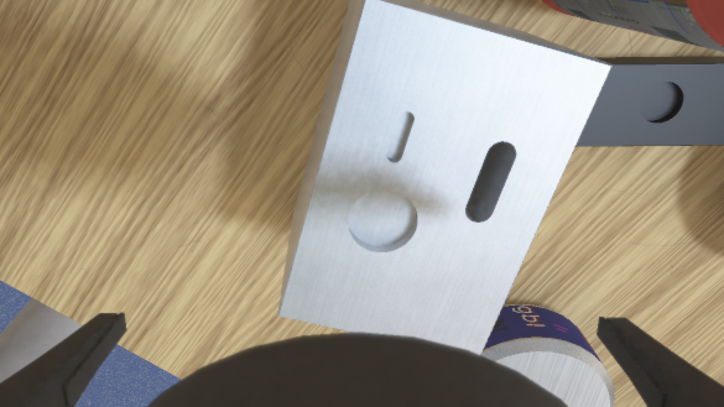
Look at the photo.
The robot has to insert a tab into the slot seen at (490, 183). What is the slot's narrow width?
approximately 0.9 centimeters

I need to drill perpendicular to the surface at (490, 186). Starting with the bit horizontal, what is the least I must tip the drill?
approximately 0°

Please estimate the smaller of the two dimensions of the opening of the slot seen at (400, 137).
approximately 0.5 centimeters

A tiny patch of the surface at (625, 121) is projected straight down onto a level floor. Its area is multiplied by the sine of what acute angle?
approximately 90°

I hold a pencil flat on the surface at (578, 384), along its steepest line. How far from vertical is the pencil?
approximately 90°

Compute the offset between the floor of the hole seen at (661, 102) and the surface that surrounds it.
approximately 0.4 centimeters

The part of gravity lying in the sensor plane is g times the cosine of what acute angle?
approximately 66°

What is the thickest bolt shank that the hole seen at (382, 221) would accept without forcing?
approximately 2.2 centimeters

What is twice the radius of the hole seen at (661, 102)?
approximately 1.7 centimeters

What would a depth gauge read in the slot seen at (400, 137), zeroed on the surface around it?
approximately 0.4 centimeters

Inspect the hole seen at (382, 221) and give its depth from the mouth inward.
approximately 0.4 centimeters

